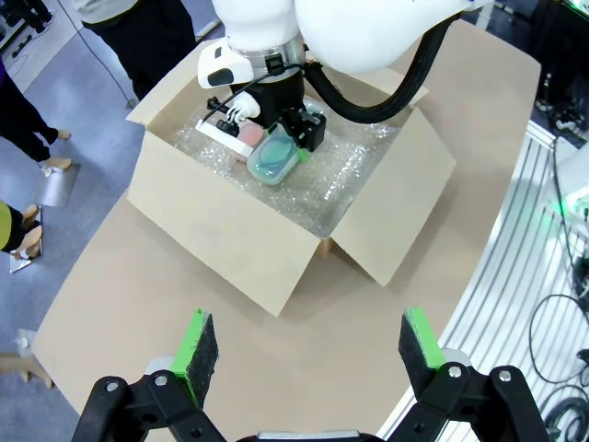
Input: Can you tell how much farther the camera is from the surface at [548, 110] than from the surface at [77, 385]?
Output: 108 centimeters
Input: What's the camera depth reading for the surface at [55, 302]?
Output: 52 centimeters
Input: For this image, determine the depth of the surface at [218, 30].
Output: 201 centimeters
